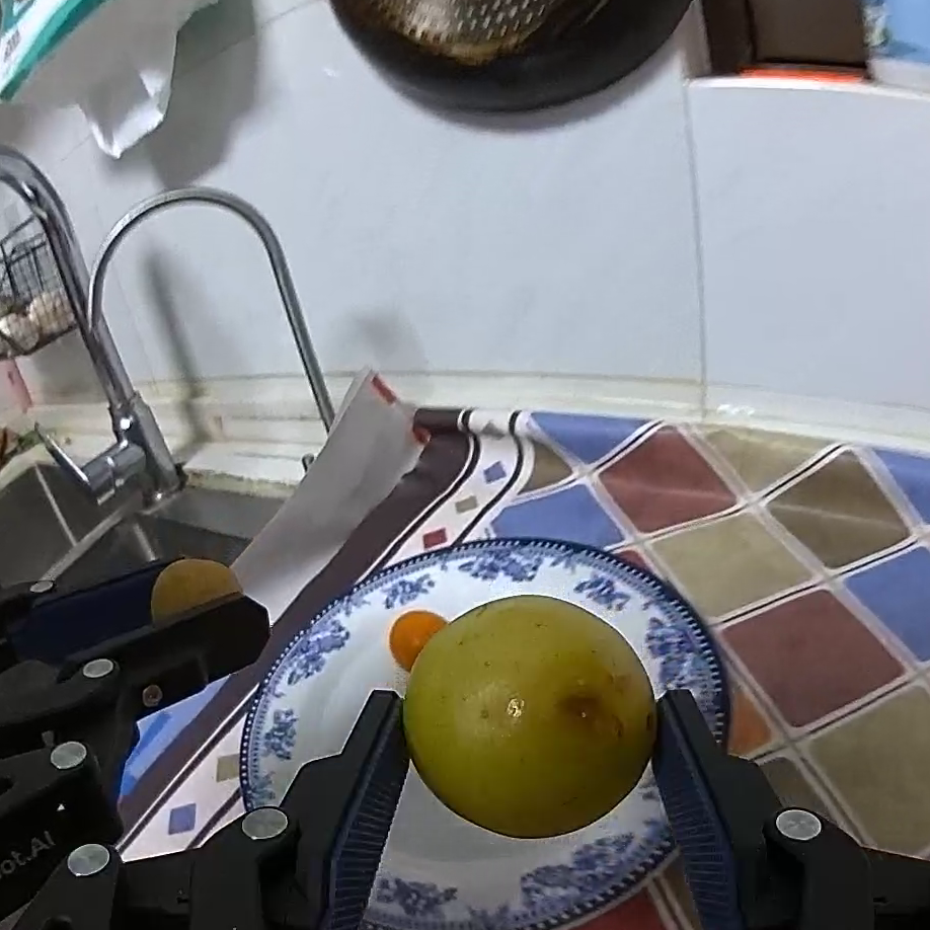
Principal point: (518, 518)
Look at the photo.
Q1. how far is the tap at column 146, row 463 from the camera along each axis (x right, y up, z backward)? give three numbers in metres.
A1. [-0.368, 0.070, -0.517]

